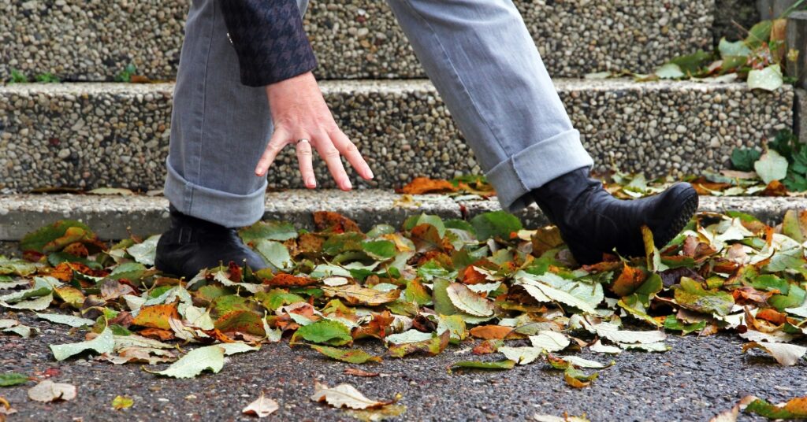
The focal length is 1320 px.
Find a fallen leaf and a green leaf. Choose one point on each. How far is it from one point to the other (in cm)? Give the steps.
Fallen leaf: pixel (344, 397), depth ≈ 169.2 cm
Green leaf: pixel (195, 363), depth ≈ 181.3 cm
Offset across the image ≈ 21.2 cm
Depth offset = 181.3 - 169.2 = 12.1 cm
Straight-line distance = √(offset across the image² + depth offset²) = √(21.2² + 12.1²) = 24.4 cm
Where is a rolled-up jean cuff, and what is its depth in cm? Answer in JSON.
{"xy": [537, 168], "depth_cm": 218.7}
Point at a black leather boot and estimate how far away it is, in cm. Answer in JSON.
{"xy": [611, 216], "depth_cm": 218.5}
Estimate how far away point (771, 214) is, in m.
2.556
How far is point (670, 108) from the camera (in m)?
2.805
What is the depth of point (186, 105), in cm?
222.8
